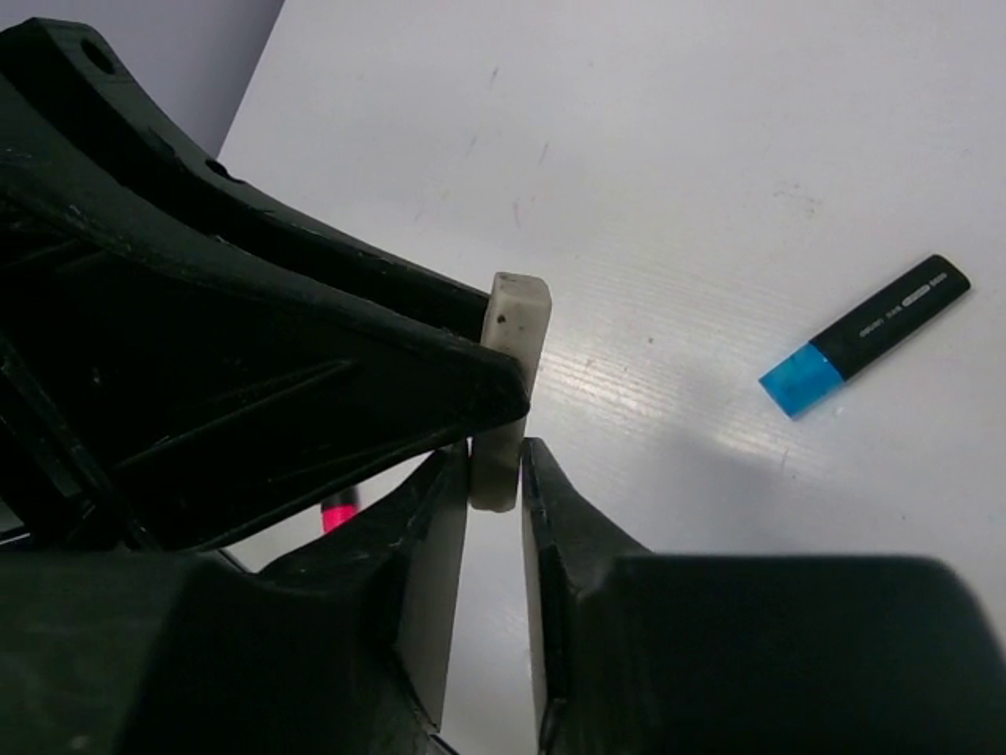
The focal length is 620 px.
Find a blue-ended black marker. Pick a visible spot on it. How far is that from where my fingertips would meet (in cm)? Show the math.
Where the fingertips would meet: pixel (492, 452), depth ~ 14.9 cm
Blue-ended black marker: pixel (851, 345), depth ~ 30.5 cm
Forward = object depth - fingertip depth = 30.5 - 14.9 = 15.6 cm
Right of the fingertips ~ 17.3 cm
Down from the fingertips ~ -3.3 cm
Straight-line distance = sqrt(forward**2 + right**2 + down**2) = sqrt(15.6**2 + 17.3**2 + (-3.3)**2) = 23.5 cm
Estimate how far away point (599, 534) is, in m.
0.088
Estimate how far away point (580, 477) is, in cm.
37.4
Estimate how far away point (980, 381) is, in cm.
29.0
